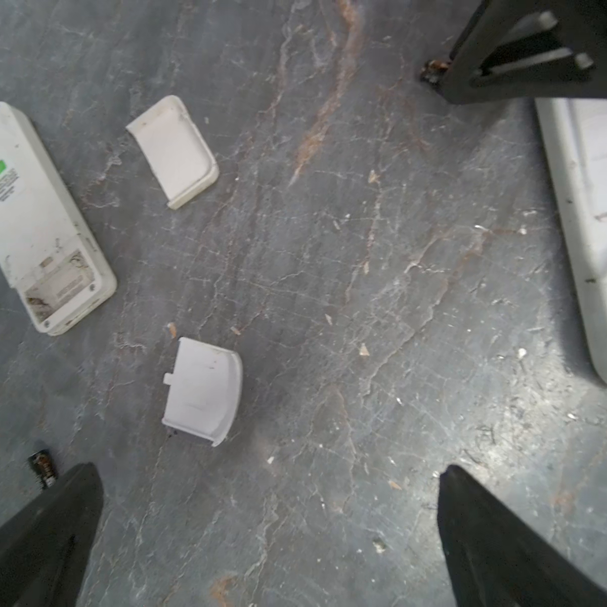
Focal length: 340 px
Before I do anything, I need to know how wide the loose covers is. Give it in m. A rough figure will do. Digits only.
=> 0.05
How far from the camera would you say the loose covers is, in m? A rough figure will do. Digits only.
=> 0.20
